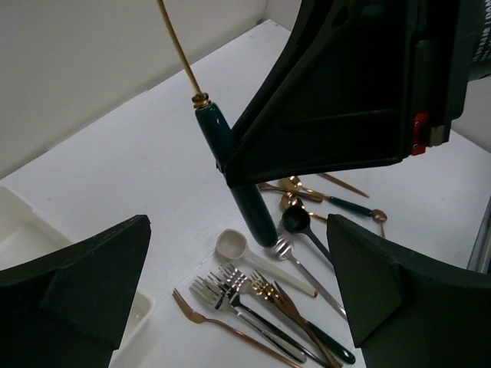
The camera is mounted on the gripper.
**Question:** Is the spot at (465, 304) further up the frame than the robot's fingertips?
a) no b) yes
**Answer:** a

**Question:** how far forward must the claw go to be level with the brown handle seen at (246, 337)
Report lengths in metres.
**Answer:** 0.018m

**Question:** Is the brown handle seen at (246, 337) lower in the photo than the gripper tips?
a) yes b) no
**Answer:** a

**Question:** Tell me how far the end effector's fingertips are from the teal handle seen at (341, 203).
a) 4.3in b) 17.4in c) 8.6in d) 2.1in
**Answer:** b

